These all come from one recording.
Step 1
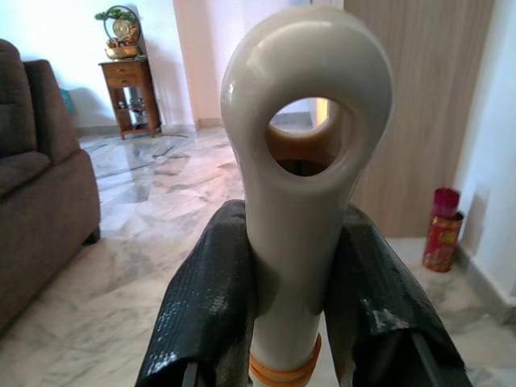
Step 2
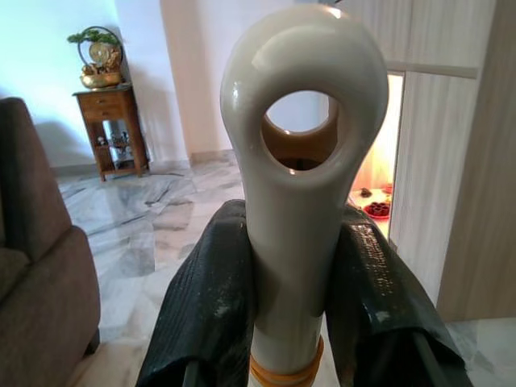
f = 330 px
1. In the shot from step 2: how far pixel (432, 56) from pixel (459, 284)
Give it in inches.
27.0
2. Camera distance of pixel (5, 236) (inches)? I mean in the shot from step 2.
30.7
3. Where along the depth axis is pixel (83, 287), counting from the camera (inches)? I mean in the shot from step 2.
36.2
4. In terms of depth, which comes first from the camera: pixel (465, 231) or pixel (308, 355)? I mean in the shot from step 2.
pixel (308, 355)
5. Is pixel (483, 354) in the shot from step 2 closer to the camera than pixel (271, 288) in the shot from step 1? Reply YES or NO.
NO
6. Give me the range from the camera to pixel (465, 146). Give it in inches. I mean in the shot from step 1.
44.8
